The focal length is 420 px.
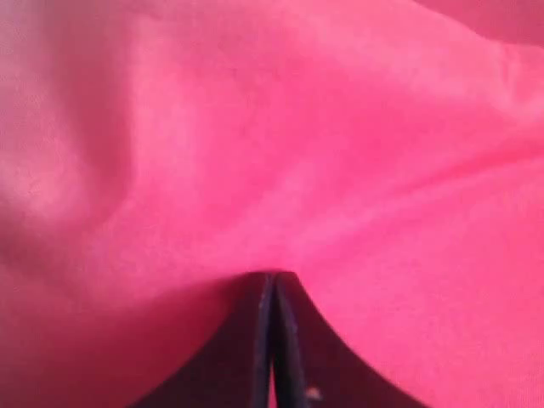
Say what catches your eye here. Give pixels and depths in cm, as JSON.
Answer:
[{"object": "red cloth", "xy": [297, 127], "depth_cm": 12.0}]

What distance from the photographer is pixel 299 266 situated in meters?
0.122

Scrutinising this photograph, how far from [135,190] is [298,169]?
4.5 centimetres

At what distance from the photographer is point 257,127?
118 millimetres

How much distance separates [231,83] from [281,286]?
57 mm

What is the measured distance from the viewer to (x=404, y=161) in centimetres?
12.6

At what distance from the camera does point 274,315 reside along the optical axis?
3.92 inches

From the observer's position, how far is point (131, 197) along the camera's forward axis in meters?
0.109

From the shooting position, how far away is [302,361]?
74mm

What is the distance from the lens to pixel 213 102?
11.7 centimetres

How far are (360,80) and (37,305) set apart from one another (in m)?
0.105

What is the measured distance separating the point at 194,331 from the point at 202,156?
4.8 centimetres

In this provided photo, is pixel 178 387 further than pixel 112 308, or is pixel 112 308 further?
pixel 112 308

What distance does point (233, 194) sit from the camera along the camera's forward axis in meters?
0.116

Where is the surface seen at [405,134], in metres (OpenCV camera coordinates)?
(0.040, -0.015, 0.124)

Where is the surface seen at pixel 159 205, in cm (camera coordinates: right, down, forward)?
(-2.9, 0.5, 11.1)

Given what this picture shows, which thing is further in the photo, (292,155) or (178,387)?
(292,155)

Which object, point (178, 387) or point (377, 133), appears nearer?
point (178, 387)
